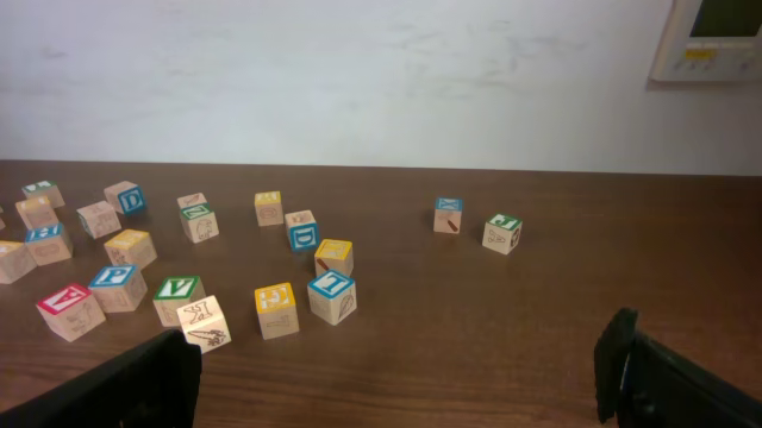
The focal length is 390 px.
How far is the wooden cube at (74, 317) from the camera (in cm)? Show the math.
Physical size ≈ 4.1 cm
Edge pixels: (59, 292), (85, 333)
Size in pixels = sqrt((85 - 59)^2 + (333 - 292)^2) = 49 px
Depth = focal length * physical size / size in pixels = 390 * 4.1 / 49 = 32.6 cm
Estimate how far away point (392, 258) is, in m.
0.415
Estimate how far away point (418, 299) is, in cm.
35.9
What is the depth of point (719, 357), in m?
0.300
